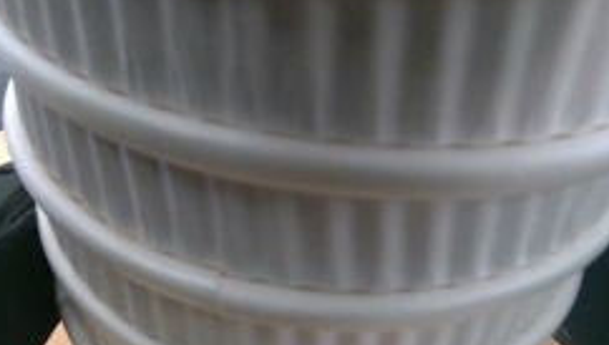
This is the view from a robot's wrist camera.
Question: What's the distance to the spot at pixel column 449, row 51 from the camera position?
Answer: 3.9 centimeters

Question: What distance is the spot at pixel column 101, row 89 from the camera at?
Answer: 4.5 centimeters

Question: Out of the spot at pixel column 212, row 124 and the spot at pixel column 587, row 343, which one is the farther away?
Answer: the spot at pixel column 587, row 343

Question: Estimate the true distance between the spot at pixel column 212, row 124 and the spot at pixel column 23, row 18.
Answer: 2.0 centimeters

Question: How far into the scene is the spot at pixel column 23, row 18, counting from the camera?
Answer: 4.7 centimeters

